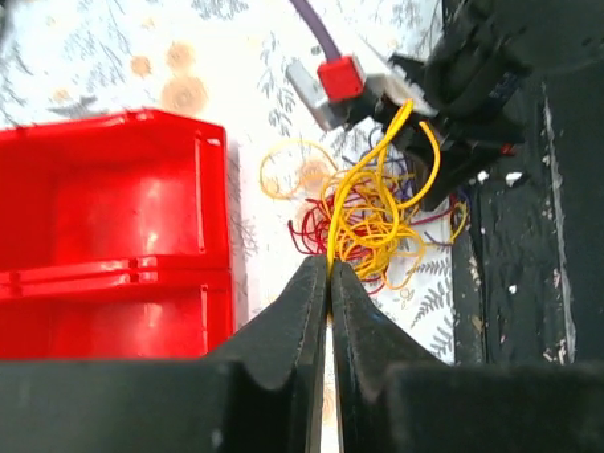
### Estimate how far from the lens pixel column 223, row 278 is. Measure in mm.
I'd say 406 mm.

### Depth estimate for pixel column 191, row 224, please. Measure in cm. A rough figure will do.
Somewhere near 45 cm.

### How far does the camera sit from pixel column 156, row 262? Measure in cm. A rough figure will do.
It's about 37 cm away.

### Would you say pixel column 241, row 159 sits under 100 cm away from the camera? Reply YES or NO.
YES

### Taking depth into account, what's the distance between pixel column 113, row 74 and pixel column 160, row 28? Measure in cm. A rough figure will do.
approx 6 cm

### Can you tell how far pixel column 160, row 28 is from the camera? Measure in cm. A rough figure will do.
Roughly 49 cm from the viewpoint.

